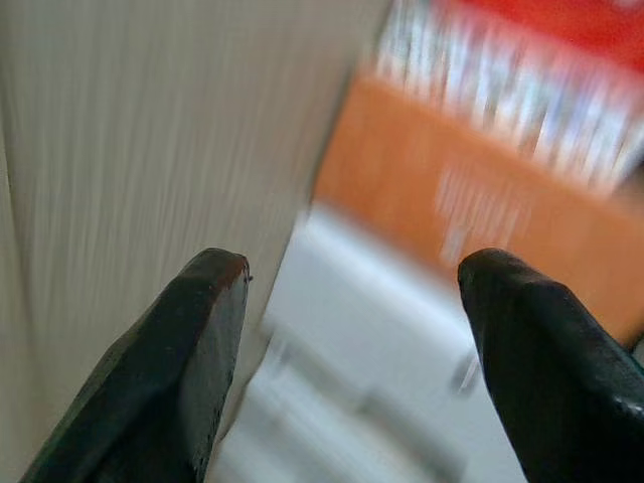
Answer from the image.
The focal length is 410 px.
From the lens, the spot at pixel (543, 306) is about 6.8 centimeters away.
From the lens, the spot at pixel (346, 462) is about 52.6 centimeters away.
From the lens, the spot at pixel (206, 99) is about 17.9 centimeters away.
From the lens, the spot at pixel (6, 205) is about 13.1 centimeters away.
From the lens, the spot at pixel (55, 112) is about 12.7 centimeters away.
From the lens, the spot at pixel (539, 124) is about 28.1 centimeters away.
